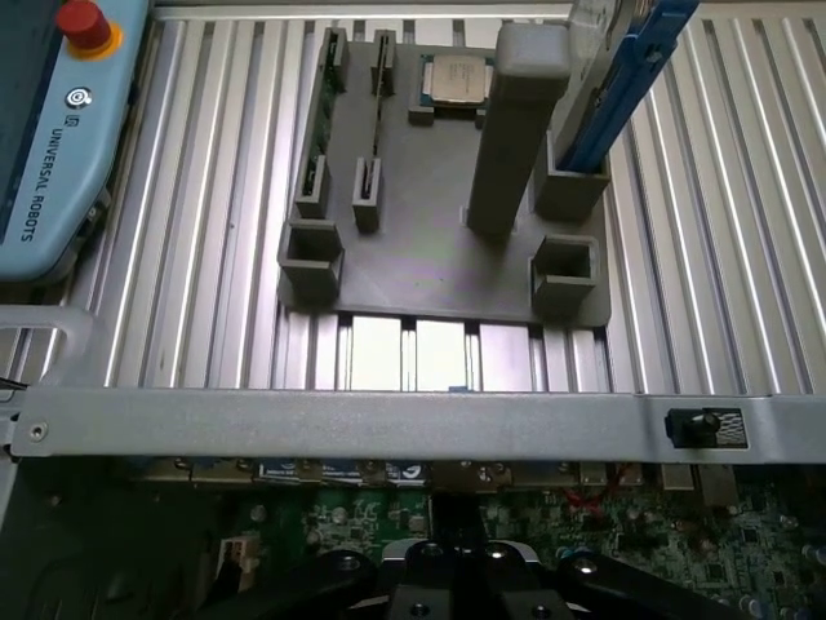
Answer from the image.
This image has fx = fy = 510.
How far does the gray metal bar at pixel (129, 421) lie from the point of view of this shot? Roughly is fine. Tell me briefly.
Somewhere near 125mm.
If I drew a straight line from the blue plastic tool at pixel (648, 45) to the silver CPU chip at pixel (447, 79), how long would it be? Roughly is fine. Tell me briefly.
Around 170mm.
